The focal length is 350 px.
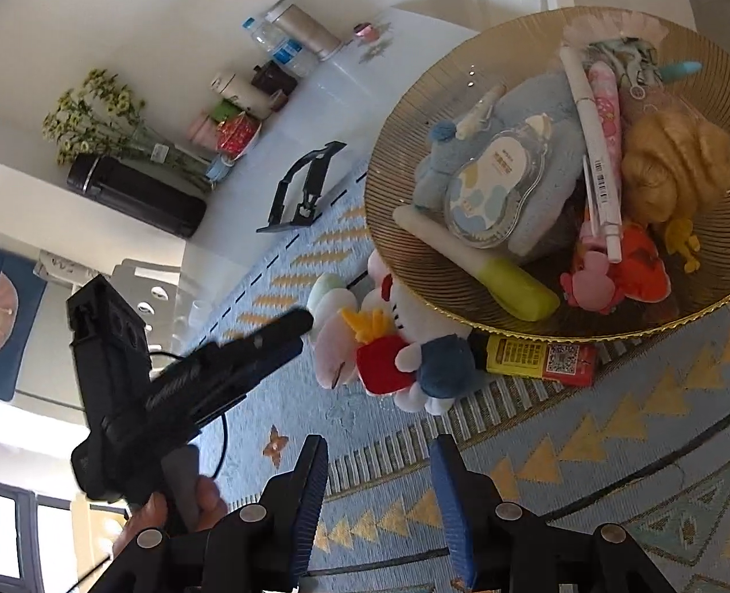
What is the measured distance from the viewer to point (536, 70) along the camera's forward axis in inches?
8.00

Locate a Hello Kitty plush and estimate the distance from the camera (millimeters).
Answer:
(412,349), 189 millimeters

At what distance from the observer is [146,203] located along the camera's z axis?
72.2cm

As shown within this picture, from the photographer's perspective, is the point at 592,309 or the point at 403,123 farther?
the point at 403,123

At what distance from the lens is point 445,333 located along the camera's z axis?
0.623 ft

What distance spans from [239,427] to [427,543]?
0.862 ft

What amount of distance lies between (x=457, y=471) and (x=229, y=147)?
0.830 metres

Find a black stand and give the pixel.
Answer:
[303, 189]

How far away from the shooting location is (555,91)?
14.8 cm

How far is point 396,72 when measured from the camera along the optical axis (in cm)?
44.7

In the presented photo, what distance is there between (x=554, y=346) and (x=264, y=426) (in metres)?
0.283

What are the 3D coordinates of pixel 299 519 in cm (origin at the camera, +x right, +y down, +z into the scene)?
(-1.7, 5.4, 7.3)

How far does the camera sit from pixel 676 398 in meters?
0.120

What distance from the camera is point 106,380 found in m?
0.162

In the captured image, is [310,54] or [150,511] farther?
[310,54]

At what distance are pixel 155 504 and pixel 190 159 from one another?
89.8 cm

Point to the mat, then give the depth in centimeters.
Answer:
(631, 493), 11.8 centimeters

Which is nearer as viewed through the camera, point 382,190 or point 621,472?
point 621,472

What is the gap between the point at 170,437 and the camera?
159 mm

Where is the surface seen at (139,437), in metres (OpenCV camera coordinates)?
(-0.115, 0.065, 0.141)
